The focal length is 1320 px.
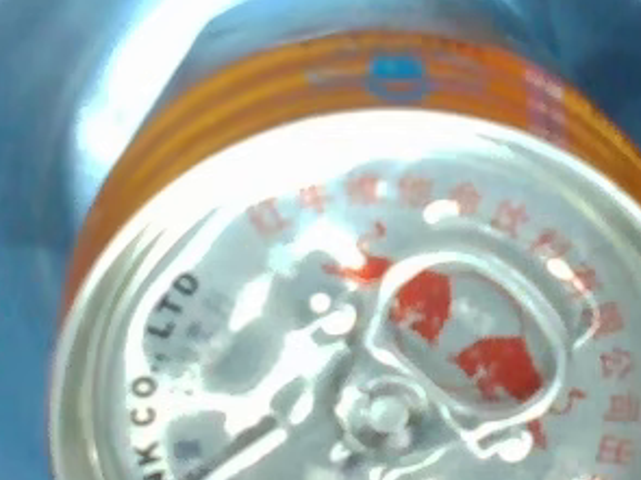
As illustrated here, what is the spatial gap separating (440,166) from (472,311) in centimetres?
1.4

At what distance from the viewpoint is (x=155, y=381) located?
11.8 cm

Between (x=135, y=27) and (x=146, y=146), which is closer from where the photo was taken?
(x=146, y=146)

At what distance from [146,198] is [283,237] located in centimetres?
1.2

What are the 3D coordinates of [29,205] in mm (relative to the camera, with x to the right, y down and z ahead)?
(-43, -5, 196)

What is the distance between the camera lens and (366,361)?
0.387 ft

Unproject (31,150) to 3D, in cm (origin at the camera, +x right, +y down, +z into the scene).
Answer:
(-4.2, -1.3, 19.5)

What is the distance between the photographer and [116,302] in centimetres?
11.5

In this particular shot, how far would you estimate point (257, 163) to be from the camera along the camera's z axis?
0.360 ft

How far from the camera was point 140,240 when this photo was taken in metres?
0.11

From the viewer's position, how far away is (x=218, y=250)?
114mm

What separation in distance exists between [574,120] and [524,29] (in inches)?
2.96

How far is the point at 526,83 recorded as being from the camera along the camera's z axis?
4.71 inches

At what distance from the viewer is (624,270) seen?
0.12 meters

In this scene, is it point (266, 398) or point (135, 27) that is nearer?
point (266, 398)

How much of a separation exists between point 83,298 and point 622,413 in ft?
0.16

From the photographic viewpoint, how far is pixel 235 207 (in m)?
0.11

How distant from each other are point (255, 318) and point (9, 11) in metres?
0.07

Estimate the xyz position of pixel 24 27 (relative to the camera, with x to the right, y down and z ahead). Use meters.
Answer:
(-0.039, -0.028, 0.174)

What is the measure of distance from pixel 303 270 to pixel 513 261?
18 millimetres
